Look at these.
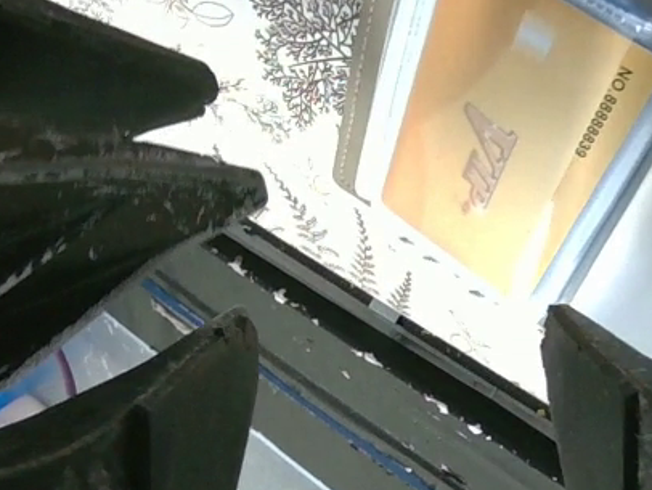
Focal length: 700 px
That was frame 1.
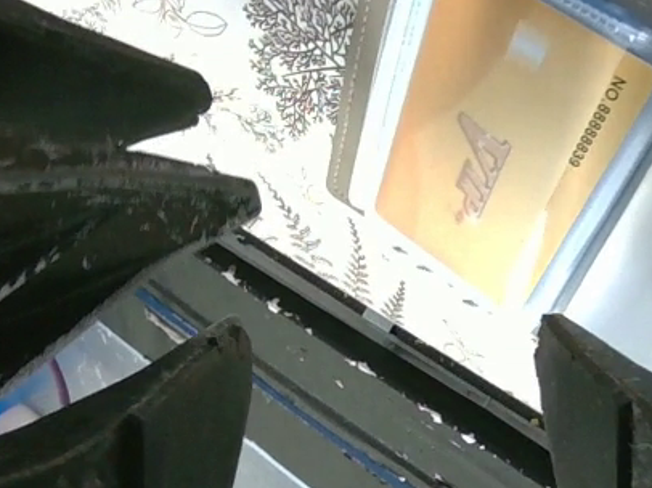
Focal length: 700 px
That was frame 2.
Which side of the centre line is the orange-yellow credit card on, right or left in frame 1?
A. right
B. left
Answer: A
